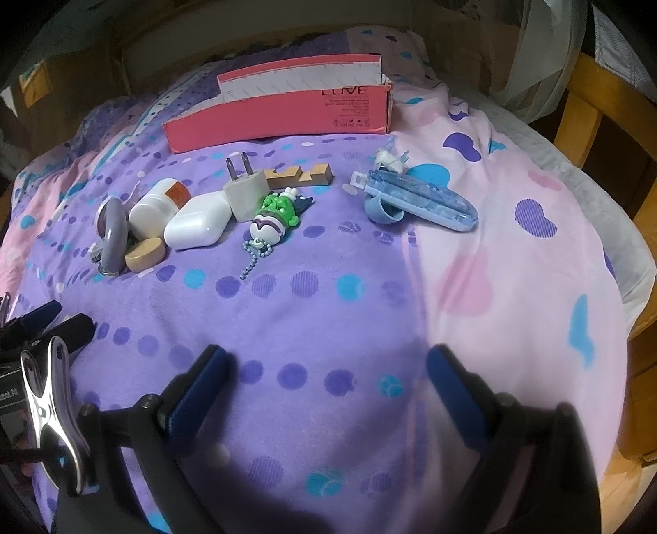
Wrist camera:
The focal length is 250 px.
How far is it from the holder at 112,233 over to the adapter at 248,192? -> 0.110m
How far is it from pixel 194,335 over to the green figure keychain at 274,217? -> 0.085m
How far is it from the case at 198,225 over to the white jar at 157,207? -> 0.046m
